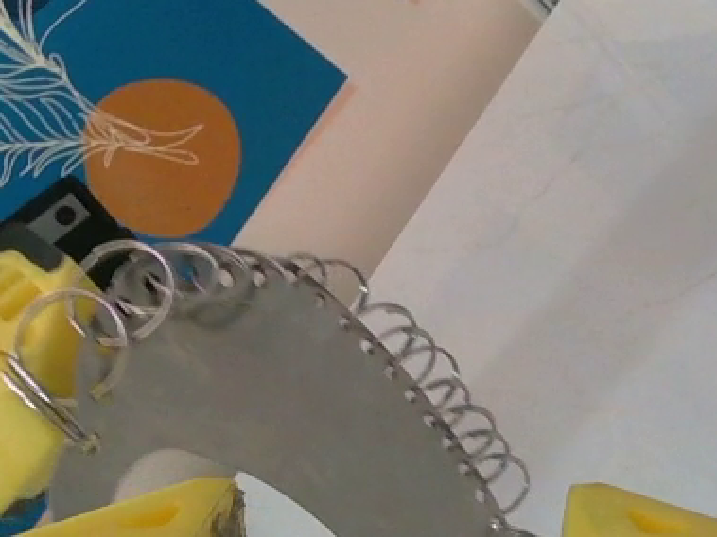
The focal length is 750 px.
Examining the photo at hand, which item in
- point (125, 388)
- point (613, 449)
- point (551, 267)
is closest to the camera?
point (125, 388)

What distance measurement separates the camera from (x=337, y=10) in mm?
799

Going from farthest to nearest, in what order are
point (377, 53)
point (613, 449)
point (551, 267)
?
point (377, 53) > point (551, 267) > point (613, 449)

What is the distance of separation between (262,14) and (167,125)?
5.99 inches

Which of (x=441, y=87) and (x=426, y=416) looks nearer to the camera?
(x=426, y=416)

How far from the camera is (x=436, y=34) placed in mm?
845

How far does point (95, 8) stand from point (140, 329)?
2.131ft

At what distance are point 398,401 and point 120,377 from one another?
2.35 inches

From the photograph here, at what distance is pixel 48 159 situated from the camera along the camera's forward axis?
726 millimetres

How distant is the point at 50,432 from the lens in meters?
0.150

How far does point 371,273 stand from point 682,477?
1.709 feet

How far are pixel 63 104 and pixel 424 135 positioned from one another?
0.387 metres

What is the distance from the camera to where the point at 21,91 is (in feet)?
2.320

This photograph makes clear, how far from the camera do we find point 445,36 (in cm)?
84.9

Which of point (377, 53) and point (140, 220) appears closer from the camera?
point (140, 220)

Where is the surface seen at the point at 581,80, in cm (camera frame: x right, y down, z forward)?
(21.1, -17.7, 68.7)

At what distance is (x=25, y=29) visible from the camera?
0.699m

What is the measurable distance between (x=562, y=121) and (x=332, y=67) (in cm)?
27.0

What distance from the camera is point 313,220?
2.729ft

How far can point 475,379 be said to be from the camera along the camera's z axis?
565 mm

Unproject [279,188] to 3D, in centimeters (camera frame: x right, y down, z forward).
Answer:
(-8.5, -8.8, 81.1)

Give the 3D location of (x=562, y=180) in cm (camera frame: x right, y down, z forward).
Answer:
(17.2, -7.4, 61.8)
